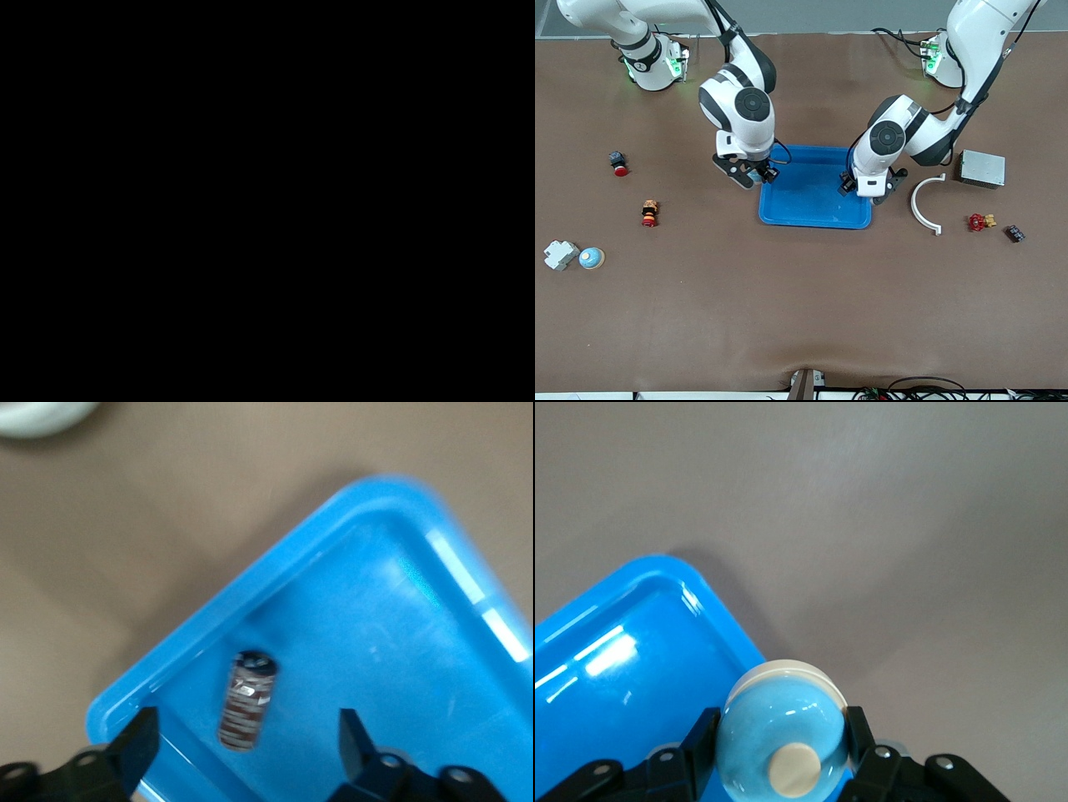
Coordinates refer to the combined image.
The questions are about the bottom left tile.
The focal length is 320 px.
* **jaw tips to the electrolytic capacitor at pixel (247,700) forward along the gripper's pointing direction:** 40 mm
